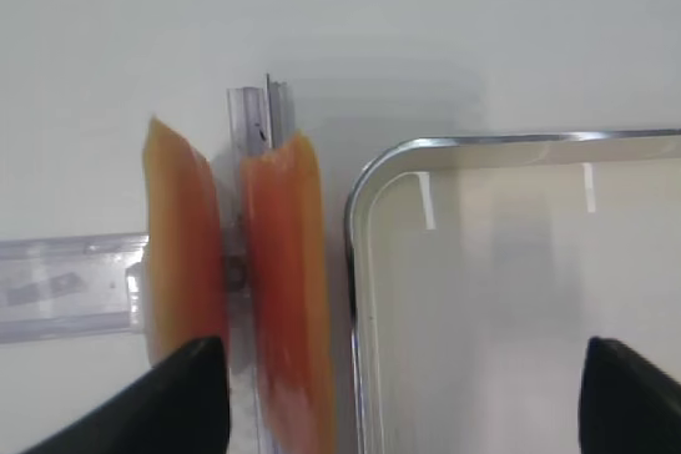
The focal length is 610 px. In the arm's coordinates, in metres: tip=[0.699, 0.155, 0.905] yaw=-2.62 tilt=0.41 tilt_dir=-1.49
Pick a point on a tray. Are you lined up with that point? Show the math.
Tray: at (500, 251)
Spot straight below the gripper: (347, 294)
Offset right in the image ≈ 0.064 m
Offset up in the image ≈ 0.015 m
Image right, in the arm's axes = (cos(yaw), sin(yaw)) = (cos(-2.62), sin(-2.62)) = (-0.867, -0.498)
Image up, in the arm's axes = (-sin(yaw), cos(yaw)) = (0.498, -0.867)
Move = offset right × image right + offset up × image up = 0.064 × (-0.867, -0.498) + 0.015 × (0.498, -0.867) = (-0.048, -0.045) m
Goal = tip + move = (0.699, 0.155) + (-0.048, -0.045) = (0.651, 0.110) m
Distance to move = √((-0.048)² + (-0.045)²) = 0.066 m
Lined up (within 0.02 m)? 0.066 ≥ 0.02, so no
